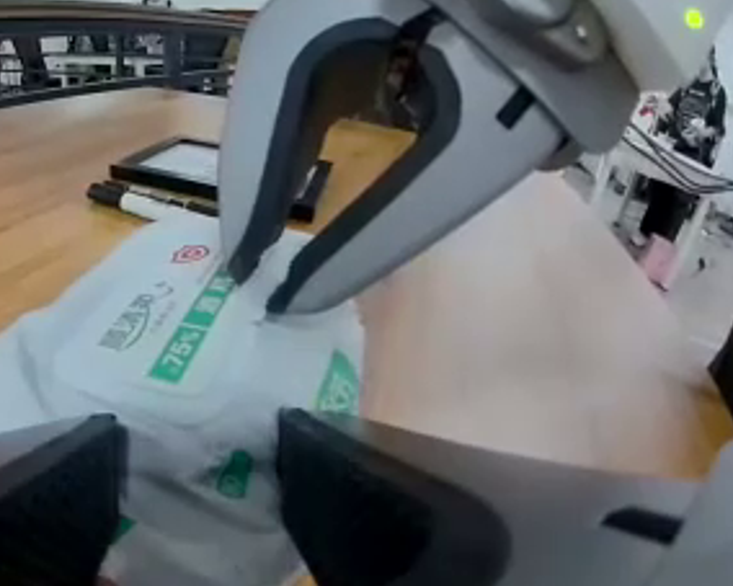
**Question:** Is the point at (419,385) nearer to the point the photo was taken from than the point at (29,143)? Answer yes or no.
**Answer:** Yes

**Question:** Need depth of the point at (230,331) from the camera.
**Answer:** 11.9 cm

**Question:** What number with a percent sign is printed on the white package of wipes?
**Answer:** The package is marked with 75%.

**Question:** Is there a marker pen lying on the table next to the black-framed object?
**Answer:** Yes, there is.

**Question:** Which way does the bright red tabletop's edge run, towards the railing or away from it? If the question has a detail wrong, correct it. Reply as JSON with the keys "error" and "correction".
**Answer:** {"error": "The tabletop is not bright red.", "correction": "The tabletop is a light brown wood colour."}

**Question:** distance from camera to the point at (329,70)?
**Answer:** 11.4 cm

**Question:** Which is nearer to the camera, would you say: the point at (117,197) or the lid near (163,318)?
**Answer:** The lid near (163,318)

